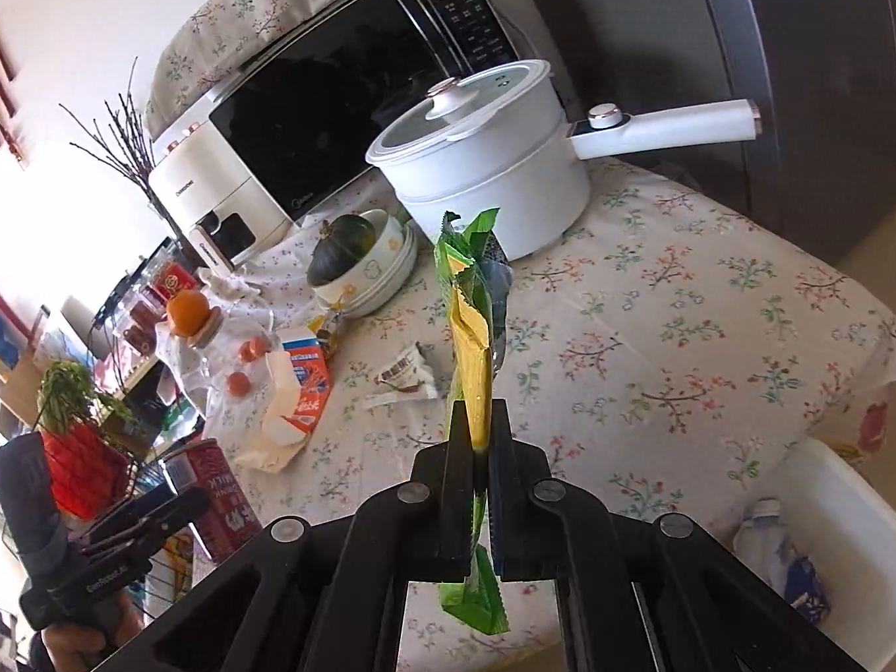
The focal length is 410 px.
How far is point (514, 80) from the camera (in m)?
0.388
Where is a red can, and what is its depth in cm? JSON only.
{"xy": [229, 524], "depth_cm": 19.7}
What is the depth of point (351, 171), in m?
0.592
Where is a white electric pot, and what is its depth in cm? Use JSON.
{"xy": [493, 140], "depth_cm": 35.4}
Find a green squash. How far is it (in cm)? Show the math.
Pixel: (346, 239)
Edges: (334, 280), (353, 214)
Size in pixels = √((353 - 334)² + (280 - 214)²) = 69 px
Actual size ≈ 9.1 cm
Distance from the camera = focal length × actual size / size in pixels = 410 × 9.1 / 69 = 54.1 cm
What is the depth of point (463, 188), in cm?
38.5
